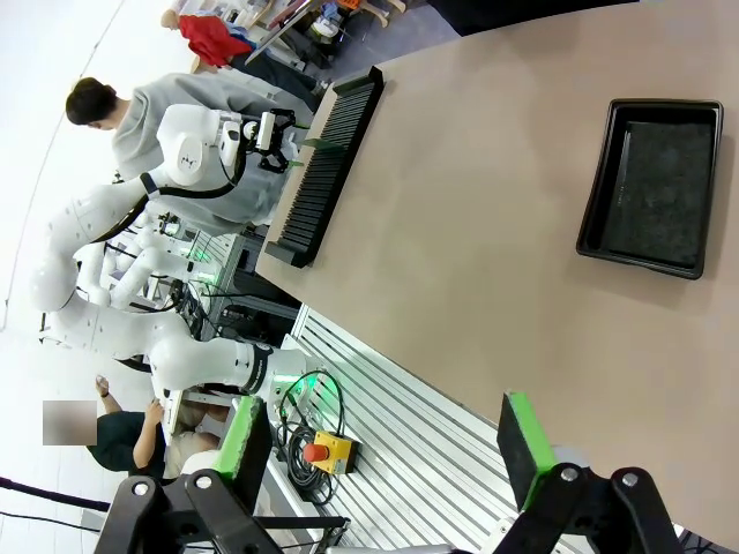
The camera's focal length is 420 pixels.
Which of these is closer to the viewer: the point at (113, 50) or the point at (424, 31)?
The point at (424, 31)

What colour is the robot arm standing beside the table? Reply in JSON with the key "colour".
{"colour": "white"}

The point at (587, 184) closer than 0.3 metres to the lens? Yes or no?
No

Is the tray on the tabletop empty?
Yes, the tray on the tabletop is empty.

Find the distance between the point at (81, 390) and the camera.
About 3.28 metres

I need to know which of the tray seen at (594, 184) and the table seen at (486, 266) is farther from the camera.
The table

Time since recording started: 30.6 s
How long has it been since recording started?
30.6 seconds

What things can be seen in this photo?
There is a tabletop with a tray and a slotted rack on it, a robot arm, a coiled cable, a button box, gripper fingers and some people.

